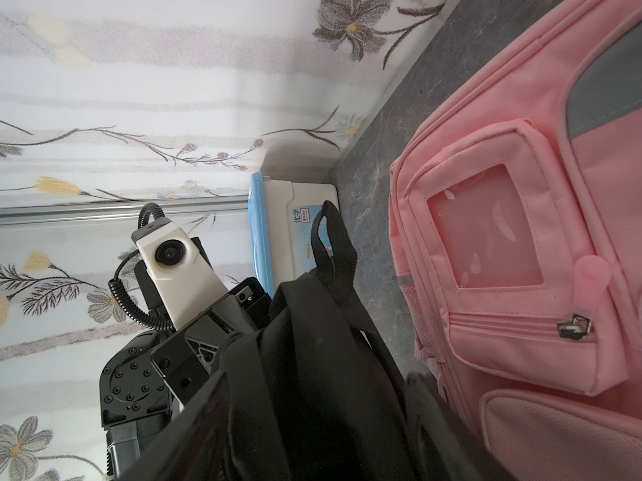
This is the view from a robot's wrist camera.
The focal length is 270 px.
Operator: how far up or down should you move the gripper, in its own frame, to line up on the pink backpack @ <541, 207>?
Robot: 3.2 cm up
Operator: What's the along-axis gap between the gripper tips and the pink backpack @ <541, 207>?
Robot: 8.4 cm
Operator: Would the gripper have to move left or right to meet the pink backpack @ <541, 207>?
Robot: Right
